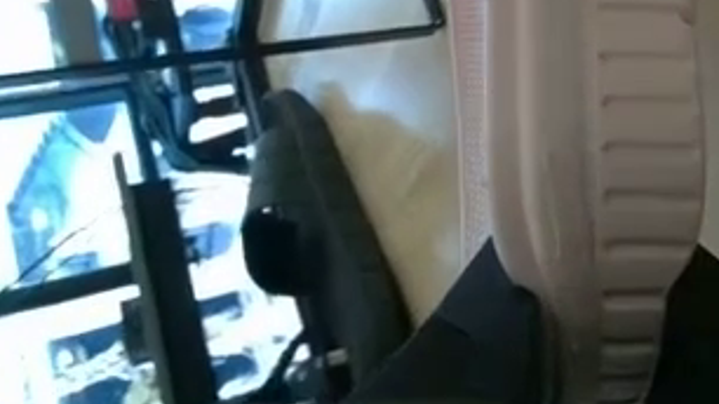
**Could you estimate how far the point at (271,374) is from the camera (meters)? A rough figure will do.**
approx. 0.71 m

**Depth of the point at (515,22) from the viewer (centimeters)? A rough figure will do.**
approx. 8 cm

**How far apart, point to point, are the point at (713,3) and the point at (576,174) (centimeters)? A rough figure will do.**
approx. 13 cm

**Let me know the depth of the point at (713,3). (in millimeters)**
approx. 175 mm

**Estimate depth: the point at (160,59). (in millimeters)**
approx. 301 mm

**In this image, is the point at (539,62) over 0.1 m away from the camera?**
no

